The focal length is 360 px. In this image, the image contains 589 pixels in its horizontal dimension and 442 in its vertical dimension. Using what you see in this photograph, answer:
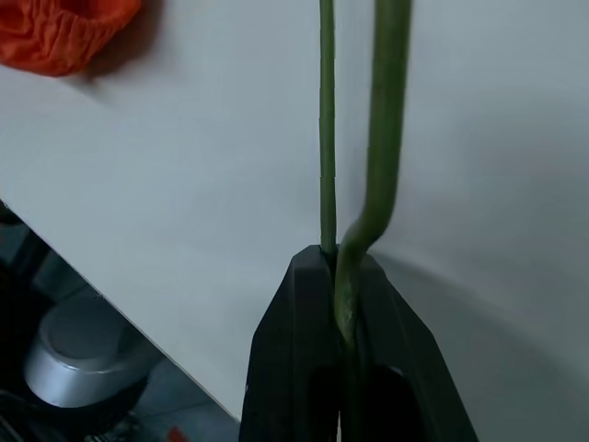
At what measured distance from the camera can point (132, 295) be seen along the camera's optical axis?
0.474ft

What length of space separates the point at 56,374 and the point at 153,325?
0.21 metres

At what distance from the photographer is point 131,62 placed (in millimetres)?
138

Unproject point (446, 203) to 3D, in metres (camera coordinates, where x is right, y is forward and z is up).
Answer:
(0.040, 0.092, 0.004)

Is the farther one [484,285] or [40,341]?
[40,341]

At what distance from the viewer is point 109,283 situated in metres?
0.15

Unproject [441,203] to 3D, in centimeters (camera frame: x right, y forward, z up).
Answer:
(3.9, 9.2, 0.4)

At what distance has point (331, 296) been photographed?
70mm

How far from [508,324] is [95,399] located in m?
0.33

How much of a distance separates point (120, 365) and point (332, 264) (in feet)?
0.94

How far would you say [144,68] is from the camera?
0.14 meters

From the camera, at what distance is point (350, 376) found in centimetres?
6.5

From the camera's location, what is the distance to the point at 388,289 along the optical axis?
7.1 centimetres

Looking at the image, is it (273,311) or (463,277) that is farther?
(463,277)

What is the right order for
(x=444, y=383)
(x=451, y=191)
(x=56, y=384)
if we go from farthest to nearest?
(x=56, y=384), (x=451, y=191), (x=444, y=383)

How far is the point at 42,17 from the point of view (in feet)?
0.42

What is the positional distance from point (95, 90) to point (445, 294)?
5.80 inches

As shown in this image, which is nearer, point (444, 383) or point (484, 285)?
point (444, 383)

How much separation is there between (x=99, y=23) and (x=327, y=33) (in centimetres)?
8.6

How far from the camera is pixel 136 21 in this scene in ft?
0.44

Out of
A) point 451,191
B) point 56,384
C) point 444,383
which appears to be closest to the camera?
point 444,383

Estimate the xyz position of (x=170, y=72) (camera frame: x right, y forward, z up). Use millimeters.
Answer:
(-44, 134, 55)

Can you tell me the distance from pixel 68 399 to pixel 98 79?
271 mm
